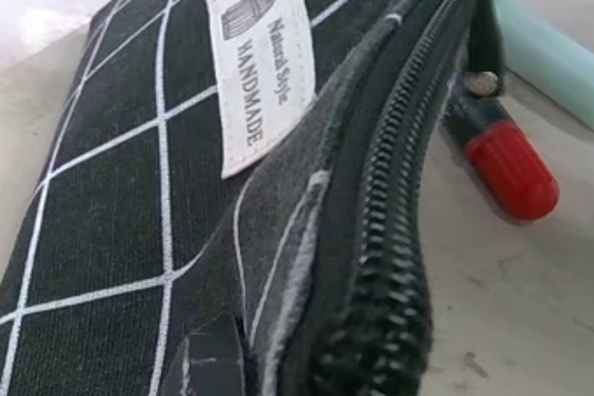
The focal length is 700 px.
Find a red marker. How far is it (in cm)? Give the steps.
Pixel: (482, 128)
Edge pixels: (475, 170), (524, 135)
Size in the image = sqrt((524 - 475)**2 + (170 - 135)**2) = 60 px
True size ~ 1.8 cm
Distance from the camera = focal length * true size / size in the image = 700 * 1.8 / 60 = 21.0 cm
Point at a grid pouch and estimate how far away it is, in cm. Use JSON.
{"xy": [244, 128], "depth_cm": 13.5}
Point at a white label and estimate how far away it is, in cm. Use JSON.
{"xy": [256, 11], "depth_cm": 15.0}
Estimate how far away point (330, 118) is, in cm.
7.8
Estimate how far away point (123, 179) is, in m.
0.156
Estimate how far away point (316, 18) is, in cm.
13.1
